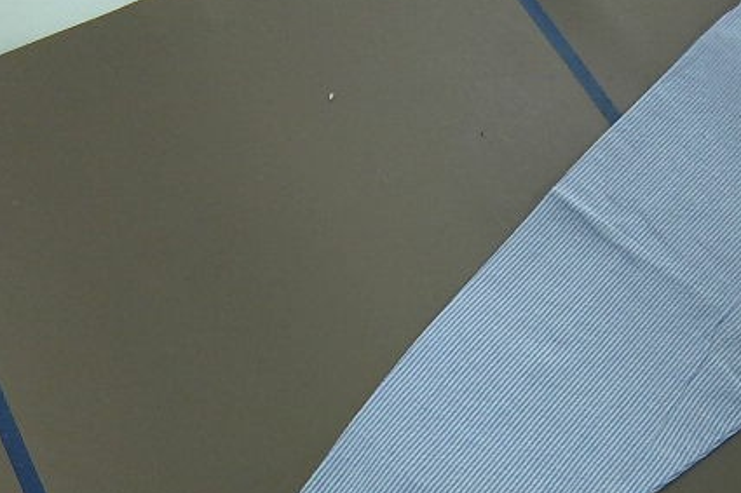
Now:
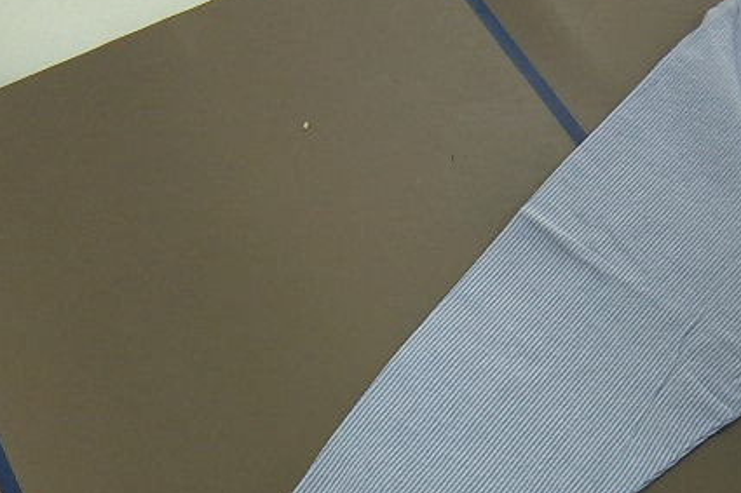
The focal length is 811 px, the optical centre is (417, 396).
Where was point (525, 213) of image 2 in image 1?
[556, 193]
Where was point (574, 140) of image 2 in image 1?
[607, 119]
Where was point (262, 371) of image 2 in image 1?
[283, 350]
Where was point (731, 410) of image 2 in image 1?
out of view
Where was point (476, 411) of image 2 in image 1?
[503, 397]
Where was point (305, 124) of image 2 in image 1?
[331, 95]
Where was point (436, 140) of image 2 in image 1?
[466, 115]
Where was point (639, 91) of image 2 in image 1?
[675, 70]
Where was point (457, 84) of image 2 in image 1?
[488, 58]
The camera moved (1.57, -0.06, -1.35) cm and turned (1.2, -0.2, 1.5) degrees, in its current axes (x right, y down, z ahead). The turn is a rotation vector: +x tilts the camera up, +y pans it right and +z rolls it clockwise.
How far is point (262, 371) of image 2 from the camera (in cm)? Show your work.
Match in image 1: (283, 350)
Lens distortion: small
Without the rotation = (283, 350) rotated by (-1.2, 0.2, -1.5) degrees = (285, 371)
Shift in x = 285 − 262 = 23 px
Pixels from centre = 285 − 417 = -132 px
Depth = (focal length × move right − pixels from centre × move ahead) ÷ shift = (811 × 1.57 − (-132) × (-1.35)) ÷ 23 = (1273.27 − 178.2) ÷ 23 = 1095.07 ÷ 23 = 47.6 cm
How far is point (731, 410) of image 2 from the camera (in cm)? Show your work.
Match in image 1: out of view, so can't triangulate
Estimated depth ≈ 46.9 cm
